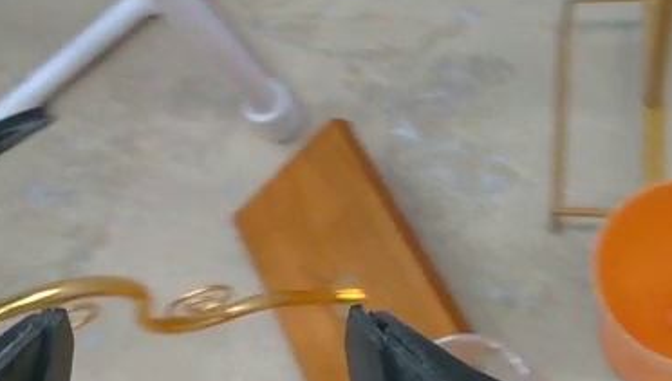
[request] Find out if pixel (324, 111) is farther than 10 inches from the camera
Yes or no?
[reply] Yes.
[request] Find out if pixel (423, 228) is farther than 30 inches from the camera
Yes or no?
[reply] No.
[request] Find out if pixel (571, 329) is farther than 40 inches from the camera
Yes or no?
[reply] No.
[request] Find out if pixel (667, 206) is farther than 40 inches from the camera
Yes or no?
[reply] No.
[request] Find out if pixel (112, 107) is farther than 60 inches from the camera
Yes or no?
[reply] No.
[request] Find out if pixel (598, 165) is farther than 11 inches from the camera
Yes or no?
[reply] Yes.
